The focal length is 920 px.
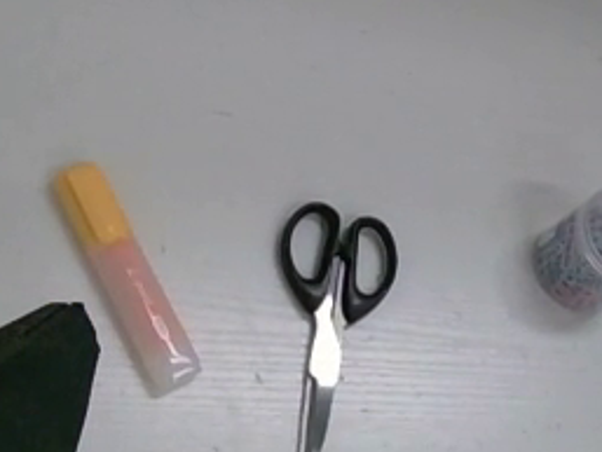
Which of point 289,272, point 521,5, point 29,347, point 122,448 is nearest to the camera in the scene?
point 29,347

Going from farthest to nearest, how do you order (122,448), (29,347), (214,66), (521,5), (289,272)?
(521,5) > (214,66) > (289,272) > (122,448) > (29,347)

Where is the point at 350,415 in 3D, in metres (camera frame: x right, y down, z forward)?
(0.025, 0.095, 0.459)

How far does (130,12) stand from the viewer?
513 mm

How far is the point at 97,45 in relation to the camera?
0.498 metres

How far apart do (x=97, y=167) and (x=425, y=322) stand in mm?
188

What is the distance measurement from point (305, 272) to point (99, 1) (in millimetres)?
186

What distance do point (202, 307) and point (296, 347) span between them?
5.1 cm

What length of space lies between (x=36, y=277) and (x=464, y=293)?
226 mm

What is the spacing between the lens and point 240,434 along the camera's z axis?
17.24 inches

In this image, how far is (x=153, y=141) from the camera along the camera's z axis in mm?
486

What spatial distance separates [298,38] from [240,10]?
0.037 meters

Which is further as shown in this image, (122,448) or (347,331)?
(347,331)

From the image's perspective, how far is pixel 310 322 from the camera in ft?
1.550

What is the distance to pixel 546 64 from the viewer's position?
1.987 feet

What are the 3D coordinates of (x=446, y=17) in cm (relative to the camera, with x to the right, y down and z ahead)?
(9.5, -13.6, 59.2)

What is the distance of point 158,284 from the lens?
449 mm

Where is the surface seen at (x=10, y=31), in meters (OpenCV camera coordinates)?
(-0.147, -0.100, 0.486)

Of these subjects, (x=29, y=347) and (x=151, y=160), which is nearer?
(x=29, y=347)

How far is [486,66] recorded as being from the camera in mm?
586

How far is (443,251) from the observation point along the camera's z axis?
0.517 m

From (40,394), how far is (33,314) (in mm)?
13

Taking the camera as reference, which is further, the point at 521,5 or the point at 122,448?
the point at 521,5
